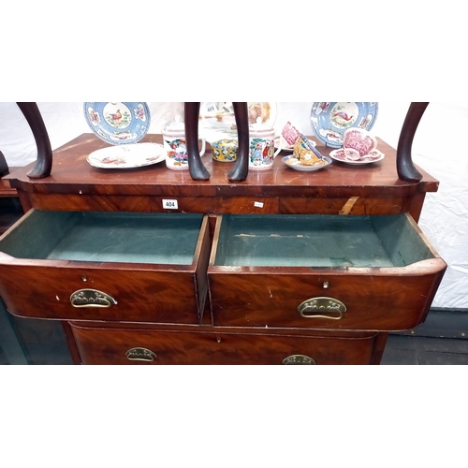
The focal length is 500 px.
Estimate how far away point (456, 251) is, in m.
2.02
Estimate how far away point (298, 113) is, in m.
1.81
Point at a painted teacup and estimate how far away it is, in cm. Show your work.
Location: (358, 142)
Opposite edges: (343, 142), (376, 143)
Apparent size = sqrt((376 - 343)**2 + (143 - 142)**2) = 33 px
Actual size ~ 9.9 cm
Distance from the camera = focal length * actual size / apparent size = 500 * 9.9 / 33 = 150.0 cm
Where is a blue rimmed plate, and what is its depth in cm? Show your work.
Location: (341, 119)
Opposite edges: (312, 127), (377, 109)
Apparent size = sqrt((377 - 312)**2 + (127 - 109)**2) = 67 px
Actual size ~ 21.7 cm
Distance from the camera = focal length * actual size / apparent size = 500 * 21.7 / 67 = 161.9 cm
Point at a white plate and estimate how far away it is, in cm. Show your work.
Location: (127, 156)
Opposite edges: (86, 160), (165, 153)
Apparent size = sqrt((165 - 86)**2 + (160 - 153)**2) = 79 px
Actual size ~ 24.0 cm
Distance from the camera = focal length * actual size / apparent size = 500 * 24.0 / 79 = 151.9 cm
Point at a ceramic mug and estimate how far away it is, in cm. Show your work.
Location: (177, 145)
Opposite edges: (176, 116), (180, 169)
Apparent size = sqrt((180 - 176)**2 + (169 - 116)**2) = 53 px
Actual size ~ 15.0 cm
Distance from the camera = focal length * actual size / apparent size = 500 * 15.0 / 53 = 141.5 cm
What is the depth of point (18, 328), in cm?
185.5
